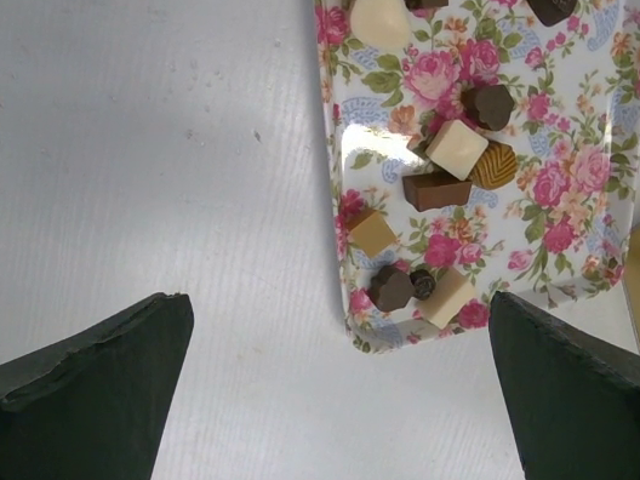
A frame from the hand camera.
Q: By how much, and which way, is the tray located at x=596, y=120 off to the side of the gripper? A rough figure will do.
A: 17 centimetres to the right
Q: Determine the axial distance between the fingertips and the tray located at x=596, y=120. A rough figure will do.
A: 20 centimetres
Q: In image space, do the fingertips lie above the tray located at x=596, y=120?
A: no
